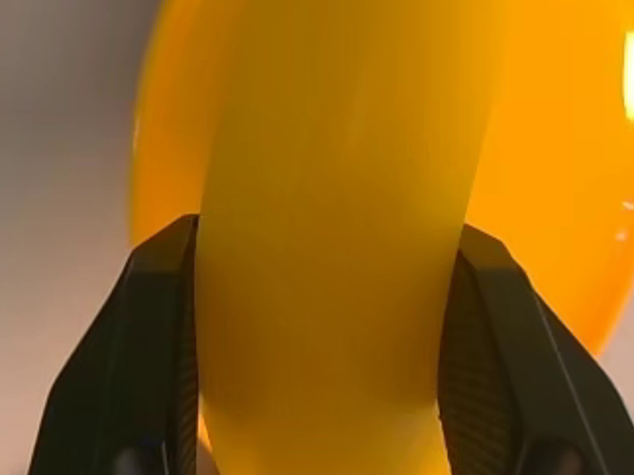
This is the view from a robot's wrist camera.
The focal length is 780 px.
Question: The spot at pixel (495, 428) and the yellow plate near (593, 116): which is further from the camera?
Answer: The yellow plate near (593, 116).

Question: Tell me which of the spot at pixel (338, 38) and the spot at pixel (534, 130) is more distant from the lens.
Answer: The spot at pixel (534, 130).

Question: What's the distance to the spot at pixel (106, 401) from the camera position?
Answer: 0.082 m.

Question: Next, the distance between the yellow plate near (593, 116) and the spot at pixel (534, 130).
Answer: 0.026 m.

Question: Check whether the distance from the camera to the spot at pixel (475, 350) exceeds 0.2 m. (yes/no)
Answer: No.

